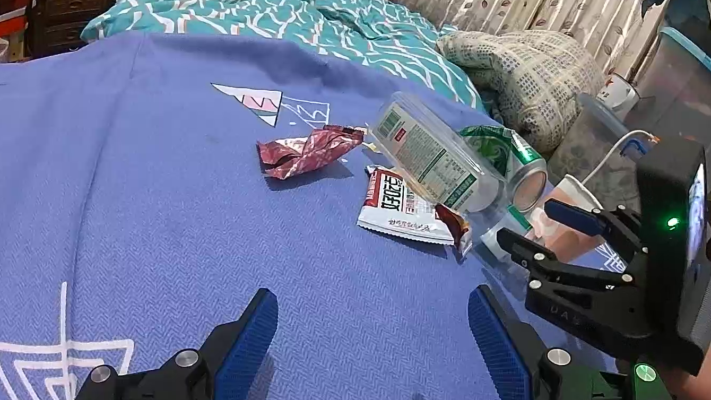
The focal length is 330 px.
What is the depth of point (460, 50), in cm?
79.5
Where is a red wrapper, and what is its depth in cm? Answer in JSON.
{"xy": [285, 159], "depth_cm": 24.0}
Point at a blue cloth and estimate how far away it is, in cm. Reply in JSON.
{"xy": [123, 221], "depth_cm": 14.6}
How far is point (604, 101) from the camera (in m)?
0.57
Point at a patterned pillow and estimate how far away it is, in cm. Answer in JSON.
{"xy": [536, 72], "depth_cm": 67.9}
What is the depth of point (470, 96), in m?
0.75
